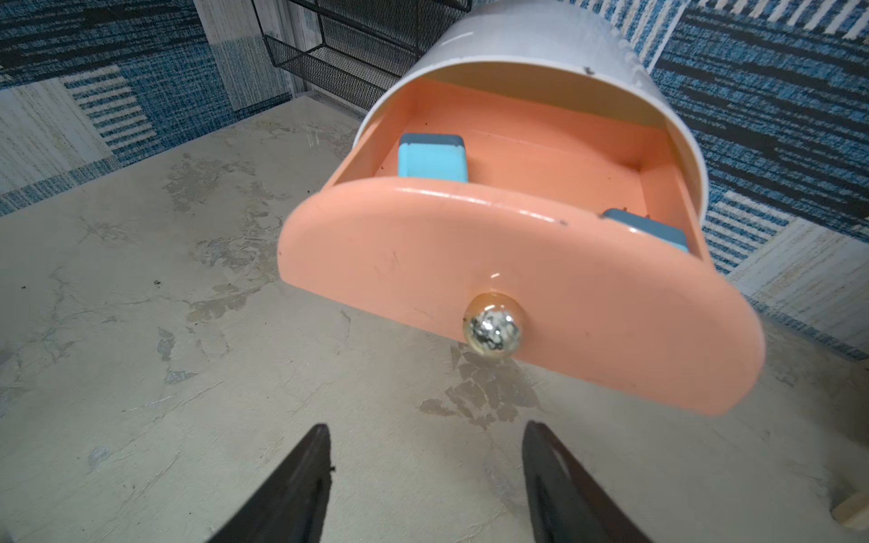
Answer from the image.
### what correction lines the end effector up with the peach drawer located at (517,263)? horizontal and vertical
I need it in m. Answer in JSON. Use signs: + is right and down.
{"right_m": 0.027, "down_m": -0.045}

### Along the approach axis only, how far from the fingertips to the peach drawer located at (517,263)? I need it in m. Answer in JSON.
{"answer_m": 0.026}

